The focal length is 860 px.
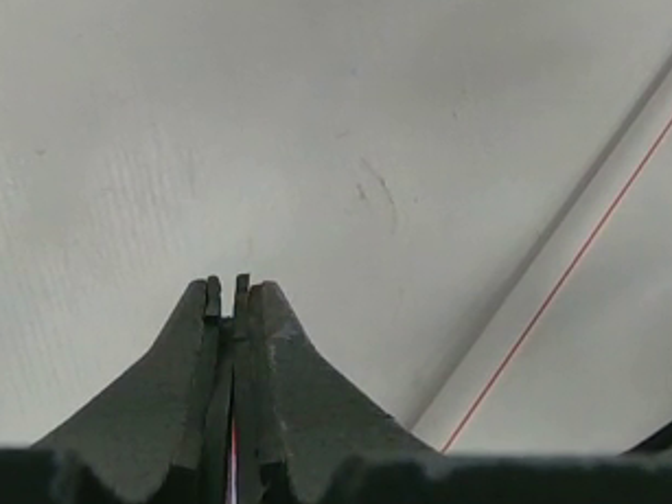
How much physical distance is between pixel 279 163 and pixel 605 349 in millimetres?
275

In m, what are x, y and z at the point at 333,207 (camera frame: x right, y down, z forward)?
(-0.002, -0.025, 0.472)

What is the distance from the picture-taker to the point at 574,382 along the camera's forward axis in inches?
22.77

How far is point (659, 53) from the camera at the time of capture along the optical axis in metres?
0.625

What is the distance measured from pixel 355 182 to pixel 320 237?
0.124ft

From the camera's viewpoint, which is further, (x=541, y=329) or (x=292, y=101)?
(x=541, y=329)

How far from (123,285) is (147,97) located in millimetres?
92

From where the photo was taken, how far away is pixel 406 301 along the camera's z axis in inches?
19.72

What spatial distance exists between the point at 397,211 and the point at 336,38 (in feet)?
0.340

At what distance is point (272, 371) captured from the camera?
0.101 meters

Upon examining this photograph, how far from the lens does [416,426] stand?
50.1 cm

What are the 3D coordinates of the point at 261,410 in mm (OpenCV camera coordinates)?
(-8, 17, 92)

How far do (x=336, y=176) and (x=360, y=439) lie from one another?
15.49 inches

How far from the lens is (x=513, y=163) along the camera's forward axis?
547 mm

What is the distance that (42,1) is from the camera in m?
0.379

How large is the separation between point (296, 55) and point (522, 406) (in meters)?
0.260

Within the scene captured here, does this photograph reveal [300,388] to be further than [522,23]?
No

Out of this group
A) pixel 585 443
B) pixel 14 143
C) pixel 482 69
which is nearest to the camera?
pixel 14 143

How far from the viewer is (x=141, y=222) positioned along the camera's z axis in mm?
410

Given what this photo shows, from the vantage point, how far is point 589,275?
58.6 centimetres

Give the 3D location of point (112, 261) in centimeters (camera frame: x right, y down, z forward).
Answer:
(-10.6, 0.5, 40.2)

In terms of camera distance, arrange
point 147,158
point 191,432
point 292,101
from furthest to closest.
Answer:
1. point 292,101
2. point 147,158
3. point 191,432

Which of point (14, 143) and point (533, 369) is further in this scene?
point (533, 369)
